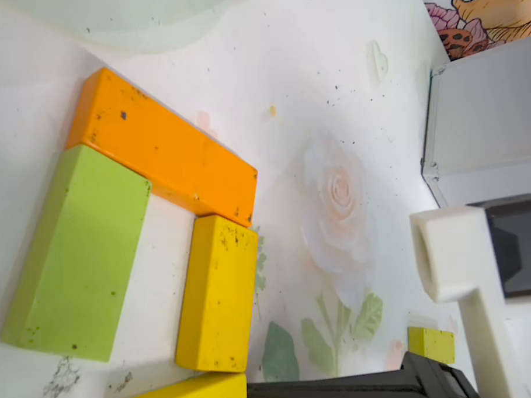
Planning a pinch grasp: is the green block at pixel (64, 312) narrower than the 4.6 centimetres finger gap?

Yes.

